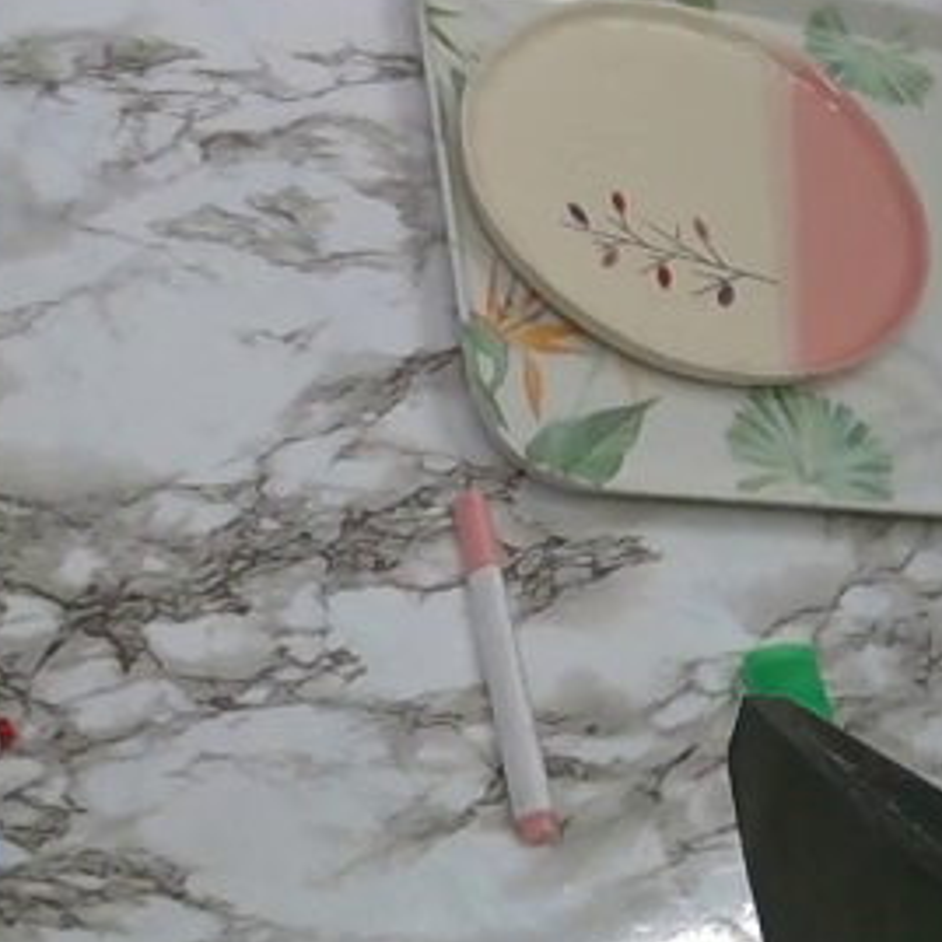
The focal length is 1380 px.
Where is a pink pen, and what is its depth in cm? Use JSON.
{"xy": [478, 537], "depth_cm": 46.5}
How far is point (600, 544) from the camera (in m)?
0.49
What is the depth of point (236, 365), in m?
0.48
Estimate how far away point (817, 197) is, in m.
0.59
